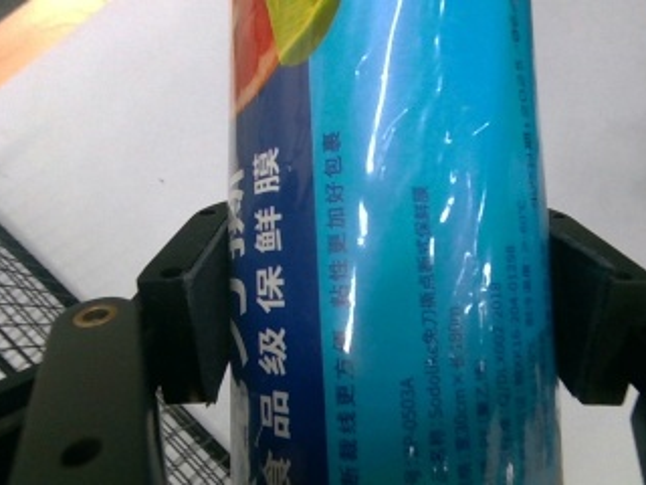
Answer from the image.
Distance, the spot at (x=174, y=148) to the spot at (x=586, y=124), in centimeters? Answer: 28.7cm.
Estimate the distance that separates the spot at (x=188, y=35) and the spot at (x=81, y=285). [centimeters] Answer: 18.5cm.
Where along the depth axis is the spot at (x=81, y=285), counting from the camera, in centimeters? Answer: 27.4cm.
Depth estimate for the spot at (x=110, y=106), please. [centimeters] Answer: 30.2cm.
